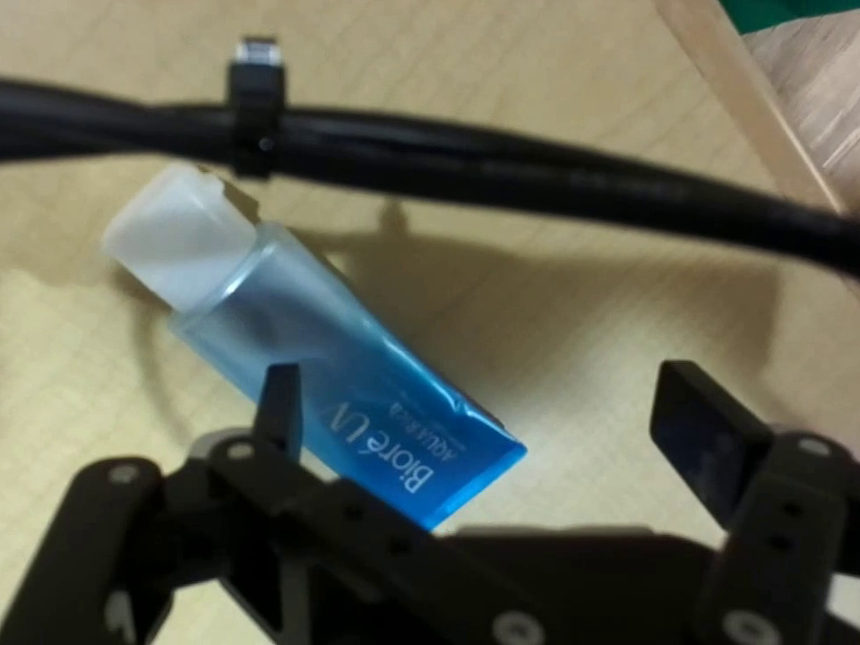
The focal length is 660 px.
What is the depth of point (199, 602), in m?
0.22
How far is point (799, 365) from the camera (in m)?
0.27
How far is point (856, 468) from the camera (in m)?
0.11
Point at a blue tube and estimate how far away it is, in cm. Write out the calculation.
Pixel: (348, 349)
Opposite edges: (135, 196), (474, 496)
Size in pixels = √((474 − 135)² + (496 − 196)²) = 453 px
Actual size ≈ 13.2 cm
Depth = focal length × actual size ÷ size in pixels = 660 × 13.2 ÷ 453 = 19.2 cm
